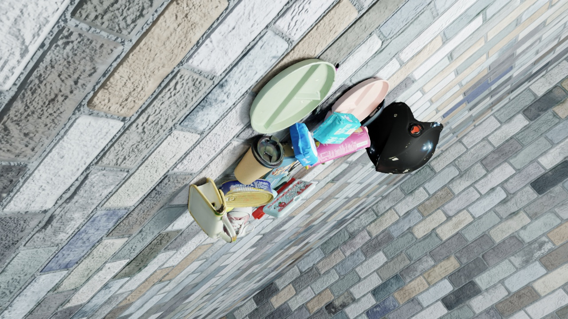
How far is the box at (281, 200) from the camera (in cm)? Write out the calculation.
Edge pixels: (253, 217), (315, 183)
Actual span parallel to the image plane ≈ 23.6 cm
Span in the image = √((315 - 253)² + (217 - 183)²) = 71 px
Focal length ≈ 410 px
Depth = focal length · actual span / span in the image = 410 · 23.6 / 71 = 136.3 cm
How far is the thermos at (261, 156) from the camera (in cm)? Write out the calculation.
Edge pixels: (234, 174), (281, 143)
Actual span parallel to the image plane ≈ 14.5 cm
Span in the image = √((281 - 234)² + (174 - 143)²) = 56 px
Depth = focal length · actual span / span in the image = 410 · 14.5 / 56 = 106.2 cm
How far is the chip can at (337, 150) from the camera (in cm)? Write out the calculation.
Edge pixels: (312, 166), (366, 127)
Actual span parallel to the image plane ≈ 20.6 cm
Span in the image = √((366 - 312)² + (166 - 127)²) = 67 px
Depth = focal length · actual span / span in the image = 410 · 20.6 / 67 = 126.1 cm
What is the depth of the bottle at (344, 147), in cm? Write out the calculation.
Edge pixels: (317, 155), (369, 137)
Actual span parallel to the image plane ≈ 18.2 cm
Span in the image = √((369 - 317)² + (155 - 137)²) = 55 px
Depth = focal length · actual span / span in the image = 410 · 18.2 / 55 = 135.7 cm
